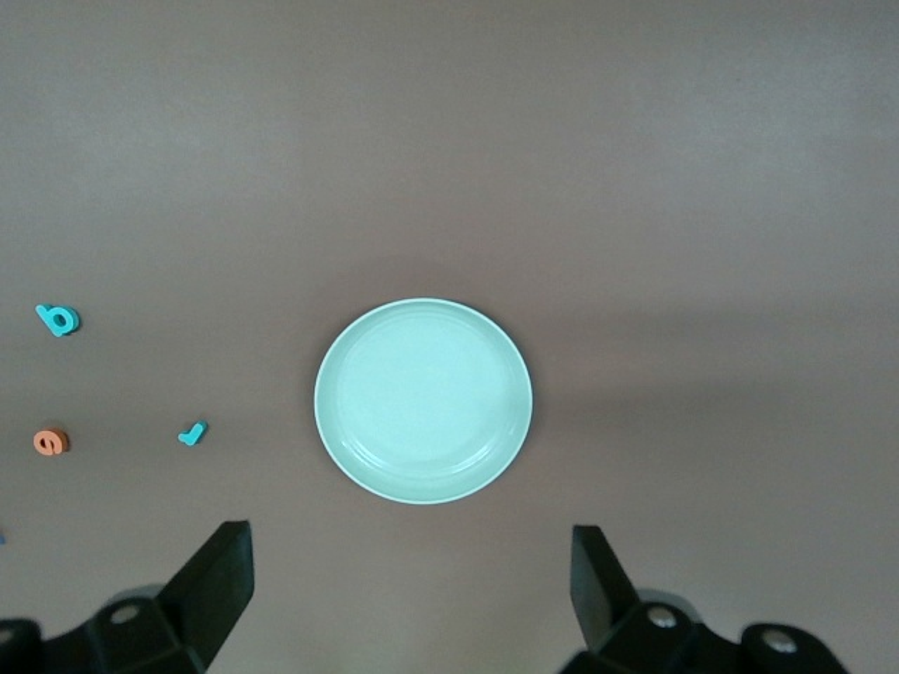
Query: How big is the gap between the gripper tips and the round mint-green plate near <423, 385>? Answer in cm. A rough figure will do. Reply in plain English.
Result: The round mint-green plate near <423, 385> lies roughly 35 cm from the fingertips.
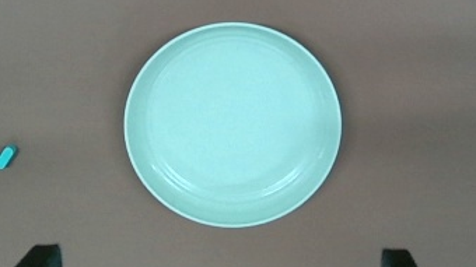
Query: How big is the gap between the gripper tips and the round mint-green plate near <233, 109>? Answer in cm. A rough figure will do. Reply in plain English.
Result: The round mint-green plate near <233, 109> lies roughly 35 cm from the fingertips.
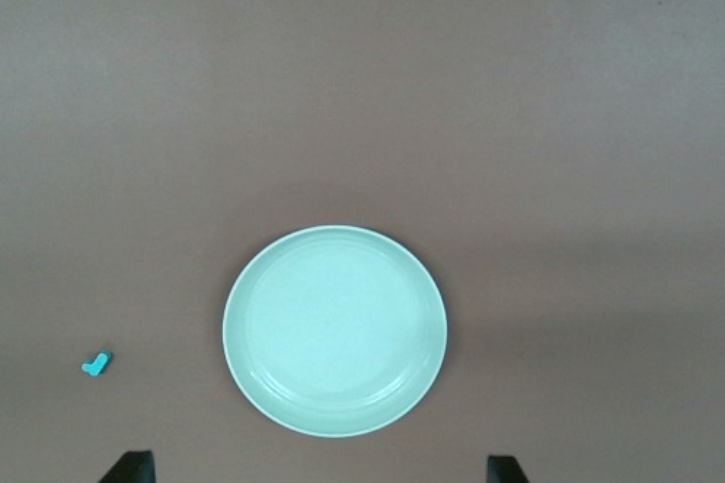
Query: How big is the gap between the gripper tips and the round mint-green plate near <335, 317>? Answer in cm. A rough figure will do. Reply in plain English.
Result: The round mint-green plate near <335, 317> lies roughly 35 cm from the fingertips.
